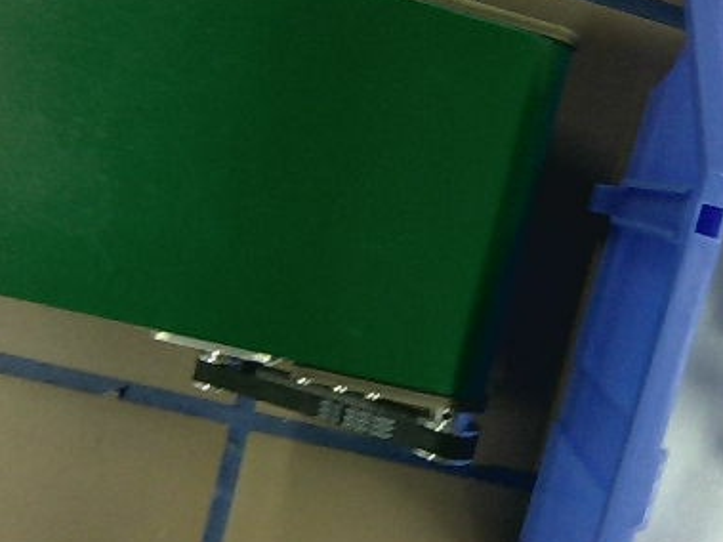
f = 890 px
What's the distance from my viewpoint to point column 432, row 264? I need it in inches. 13.9 inches
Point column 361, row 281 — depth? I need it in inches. 13.9 inches
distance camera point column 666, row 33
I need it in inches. 16.1 inches
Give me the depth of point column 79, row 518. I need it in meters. 0.444 meters
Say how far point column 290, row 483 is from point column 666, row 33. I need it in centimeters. 28.3 centimeters
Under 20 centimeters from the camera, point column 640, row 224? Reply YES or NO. NO
